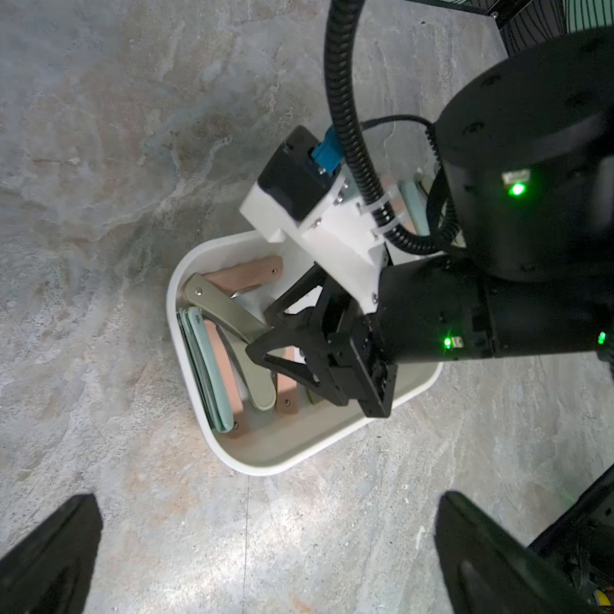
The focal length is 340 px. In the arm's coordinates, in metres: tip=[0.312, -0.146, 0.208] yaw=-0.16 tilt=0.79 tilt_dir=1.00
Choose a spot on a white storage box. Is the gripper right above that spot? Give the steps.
White storage box: pixel (282, 440)
Going straight down, the gripper lands at: (171, 439)
Offset right in the picture: about 0.084 m
Offset up in the picture: about -0.002 m
Picture right, in the arm's axes = (cos(yaw), sin(yaw)) = (cos(-0.16), sin(-0.16)) = (0.987, -0.159)
Picture up, in the arm's axes = (-sin(yaw), cos(yaw)) = (0.159, 0.987)
Move = offset right * picture right + offset up * picture up = 0.084 * (0.987, -0.159) + (-0.002) * (0.159, 0.987) = (0.083, -0.015) m
Goal = tip + move = (0.312, -0.146) + (0.083, -0.015) = (0.395, -0.161) m
Distance to move = sqrt(0.083^2 + (-0.015)^2) = 0.084 m
Lined up (within 0.02 m)? 0.084 >= 0.02, so no
